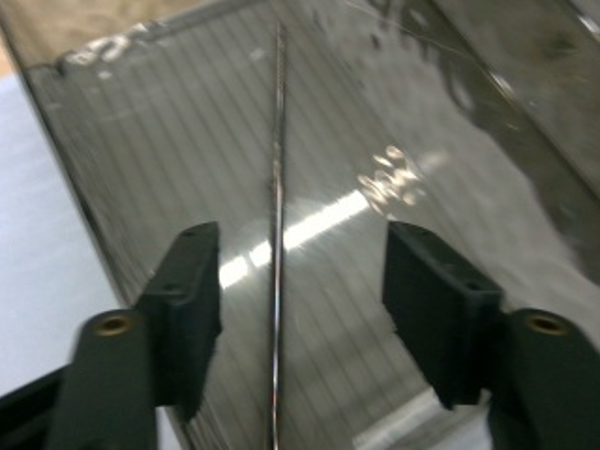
* **sensor-to-thin metal chopstick near (276, 188) distance:** 21.0 cm
* **the smoky translucent plastic bin near (154, 169) vs the point at (570, 27) nearer:** the point at (570, 27)
* **the point at (557, 94) depth:** 19.0 cm
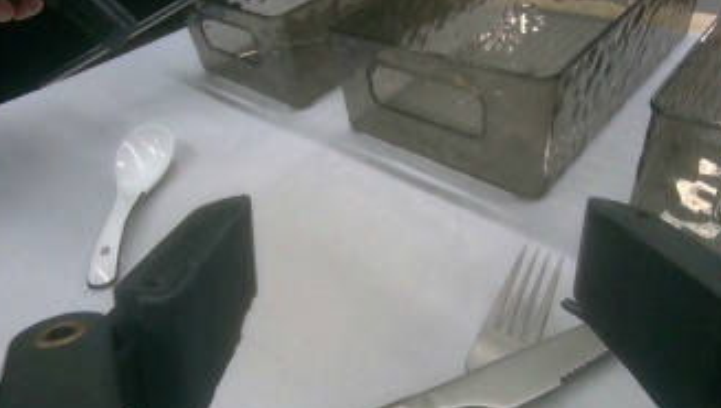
* **sensor-to-white ceramic spoon near (131, 184) distance:** 32.6 cm
* **the knife near (457, 395) vs the point at (638, 31) nearer:** the knife near (457, 395)
* **the fork near (510, 323) depth:** 21.3 cm
